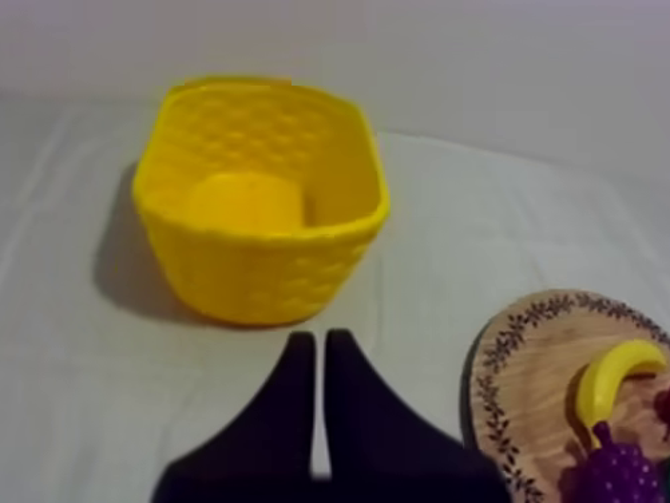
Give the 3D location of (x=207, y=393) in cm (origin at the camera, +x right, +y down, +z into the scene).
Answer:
(-9.5, 10.7, 37.1)

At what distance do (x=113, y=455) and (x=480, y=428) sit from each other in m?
0.274

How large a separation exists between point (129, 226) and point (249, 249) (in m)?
0.208

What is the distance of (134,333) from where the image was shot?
1.306 ft

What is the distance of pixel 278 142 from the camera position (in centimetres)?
53.8

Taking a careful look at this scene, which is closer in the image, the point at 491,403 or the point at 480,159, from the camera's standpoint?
the point at 491,403

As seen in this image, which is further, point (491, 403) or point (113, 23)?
point (113, 23)

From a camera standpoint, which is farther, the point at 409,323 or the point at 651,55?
the point at 651,55

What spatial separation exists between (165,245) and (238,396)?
126 millimetres

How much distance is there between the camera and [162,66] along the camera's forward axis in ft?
2.097

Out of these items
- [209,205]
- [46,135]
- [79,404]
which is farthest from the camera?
[46,135]

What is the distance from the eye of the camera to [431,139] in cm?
73.9

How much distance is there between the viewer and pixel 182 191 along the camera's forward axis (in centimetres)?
50.2

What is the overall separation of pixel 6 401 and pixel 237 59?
50.2 centimetres

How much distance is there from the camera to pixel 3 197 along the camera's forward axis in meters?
0.486

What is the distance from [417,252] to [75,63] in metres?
0.525

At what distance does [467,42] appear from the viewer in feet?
2.095

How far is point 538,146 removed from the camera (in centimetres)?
74.5

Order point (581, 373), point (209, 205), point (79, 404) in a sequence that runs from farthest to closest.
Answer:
point (209, 205) → point (581, 373) → point (79, 404)

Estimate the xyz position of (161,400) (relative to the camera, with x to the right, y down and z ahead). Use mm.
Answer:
(-129, 111, 359)

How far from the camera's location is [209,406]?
36.3 cm

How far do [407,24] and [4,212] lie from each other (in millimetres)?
534

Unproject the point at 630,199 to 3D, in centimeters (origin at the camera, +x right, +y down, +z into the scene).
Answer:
(49.0, -8.5, 75.2)
